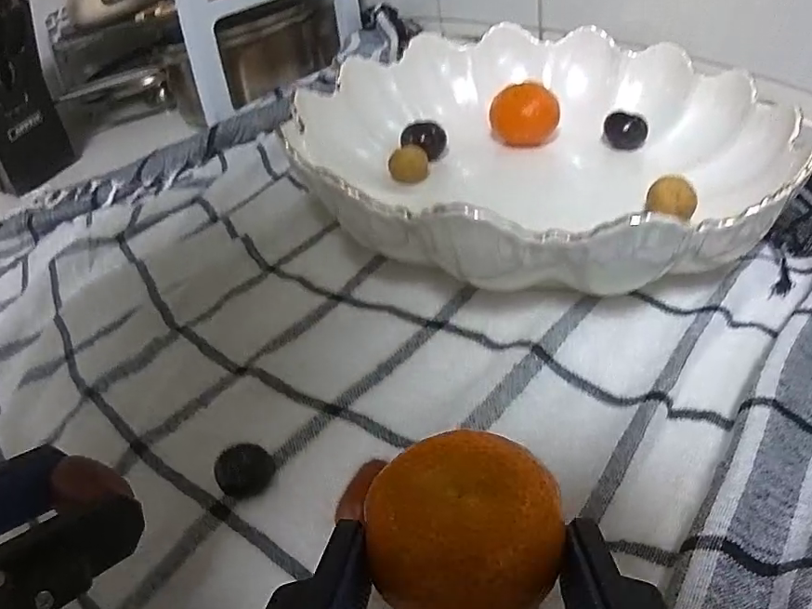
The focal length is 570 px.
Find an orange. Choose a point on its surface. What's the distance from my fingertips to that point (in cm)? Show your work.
Where the fingertips would meet: pixel (470, 535), depth ≈ 12.9 cm
Orange: pixel (463, 535), depth ≈ 10.3 cm
Forward = object depth - fingertip depth = 10.3 - 12.9 = -2.6 cm
Right of the fingertips ≈ -0.2 cm
Down from the fingertips ≈ -0.8 cm
Distance = sqrt(forward^2 + right^2 + down^2) = sqrt((-2.6)^2 + (-0.2)^2 + (-0.8)^2) = 2.7 cm
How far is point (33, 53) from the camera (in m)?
0.382
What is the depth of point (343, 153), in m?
0.305
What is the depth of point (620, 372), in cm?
22.3
